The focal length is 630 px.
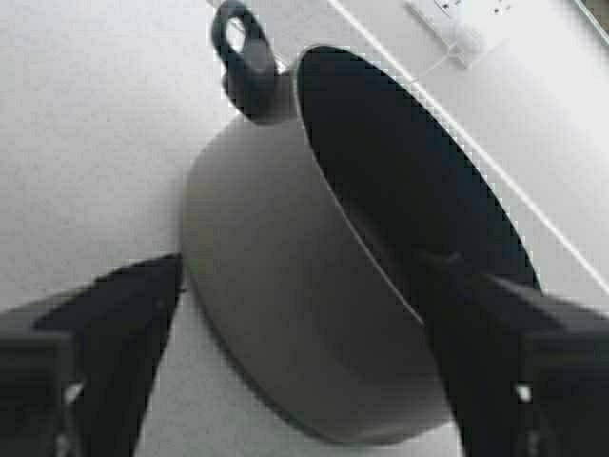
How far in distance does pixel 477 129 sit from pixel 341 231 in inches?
17.68

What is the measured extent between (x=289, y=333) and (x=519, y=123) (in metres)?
0.476

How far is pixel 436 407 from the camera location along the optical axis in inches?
14.52

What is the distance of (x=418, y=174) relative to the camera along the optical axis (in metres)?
0.567

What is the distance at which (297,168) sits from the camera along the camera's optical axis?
0.346 m

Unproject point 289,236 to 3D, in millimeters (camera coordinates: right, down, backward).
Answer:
(-9, -5, -356)

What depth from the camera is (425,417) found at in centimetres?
37.9

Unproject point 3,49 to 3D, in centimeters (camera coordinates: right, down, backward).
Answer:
(-19.1, -12.3, -39.9)

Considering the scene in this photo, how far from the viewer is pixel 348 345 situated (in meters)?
0.377

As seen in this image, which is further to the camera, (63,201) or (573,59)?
(573,59)

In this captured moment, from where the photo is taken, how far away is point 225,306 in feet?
1.218

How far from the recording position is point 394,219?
0.586 m

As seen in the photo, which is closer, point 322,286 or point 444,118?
point 322,286

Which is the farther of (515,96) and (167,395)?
(515,96)

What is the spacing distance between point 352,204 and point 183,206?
21.0 cm

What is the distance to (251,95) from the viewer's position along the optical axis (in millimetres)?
382

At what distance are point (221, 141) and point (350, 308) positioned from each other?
0.465 ft

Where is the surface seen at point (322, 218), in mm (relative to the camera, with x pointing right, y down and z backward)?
(9, -15, -339)

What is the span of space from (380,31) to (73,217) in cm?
43.5

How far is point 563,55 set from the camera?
0.683 metres

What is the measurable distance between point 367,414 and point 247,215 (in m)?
0.138
